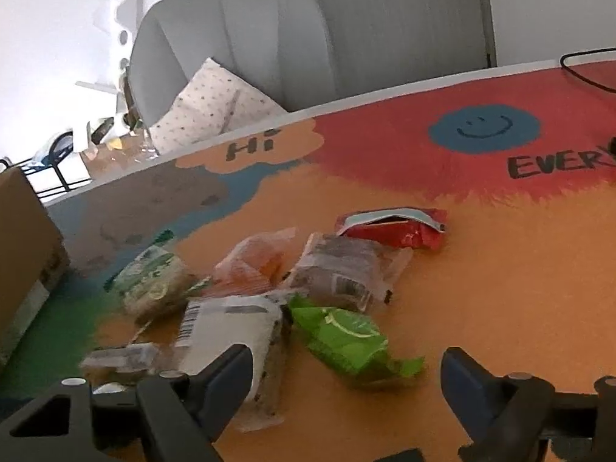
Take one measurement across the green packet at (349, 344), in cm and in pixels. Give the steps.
Physical size ≈ 2.7 cm
Endpoints: (331, 369), (370, 317)
Size in pixels = √((370 - 331)² + (369 - 317)²) = 65 px
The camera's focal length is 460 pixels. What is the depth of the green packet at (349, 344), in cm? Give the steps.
Distance from the camera = focal length · physical size / size in pixels = 460 · 2.7 / 65 = 19.1 cm
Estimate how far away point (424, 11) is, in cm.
168.5
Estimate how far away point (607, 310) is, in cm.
19.3
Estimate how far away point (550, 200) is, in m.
0.266
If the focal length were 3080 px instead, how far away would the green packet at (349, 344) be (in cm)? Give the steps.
Distance from the camera = focal length · physical size / size in pixels = 3080 · 2.7 / 65 = 127.9 cm
